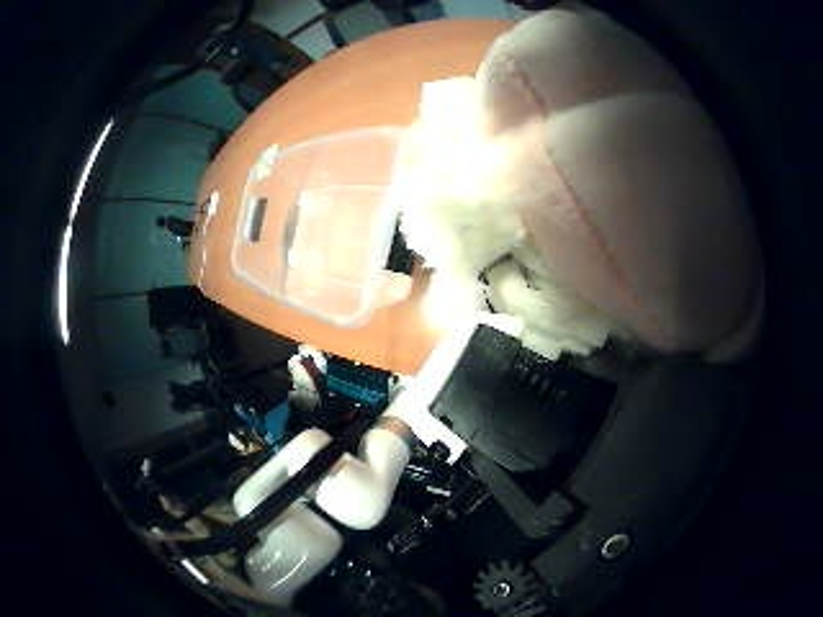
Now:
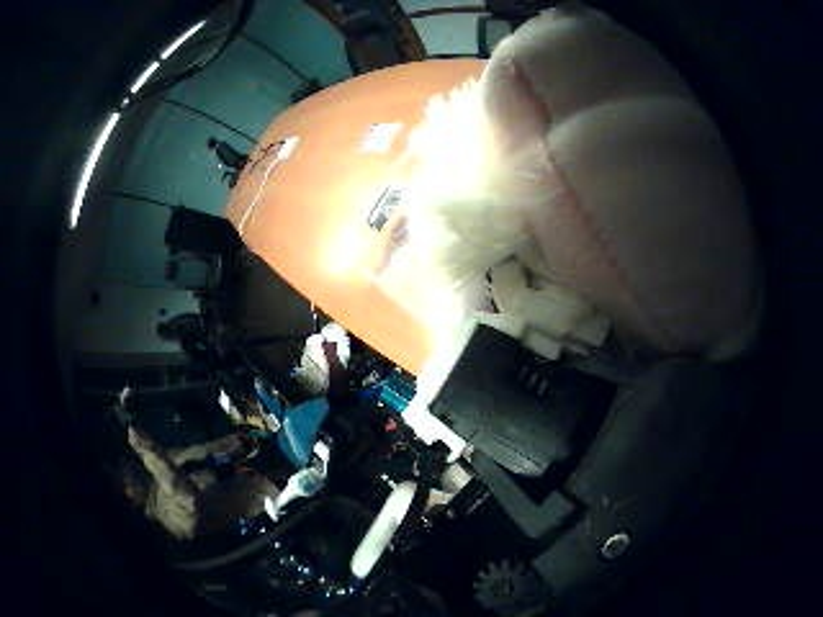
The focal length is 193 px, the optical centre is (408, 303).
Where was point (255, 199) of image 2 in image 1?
[203, 256]
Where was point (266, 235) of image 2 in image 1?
[217, 283]
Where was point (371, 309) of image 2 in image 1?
[289, 310]
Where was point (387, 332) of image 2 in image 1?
[304, 325]
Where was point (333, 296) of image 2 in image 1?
[265, 312]
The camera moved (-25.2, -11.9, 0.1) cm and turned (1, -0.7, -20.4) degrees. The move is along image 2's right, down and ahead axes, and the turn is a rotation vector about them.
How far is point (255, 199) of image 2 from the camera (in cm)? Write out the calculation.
Same point in image 1: (203, 256)
Lens distortion: too large to triangulate
Depth ~ 99.1 cm
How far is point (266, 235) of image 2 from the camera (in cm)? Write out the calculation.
Same point in image 1: (217, 283)
Lens distortion: too large to triangulate
Depth ~ 86.1 cm
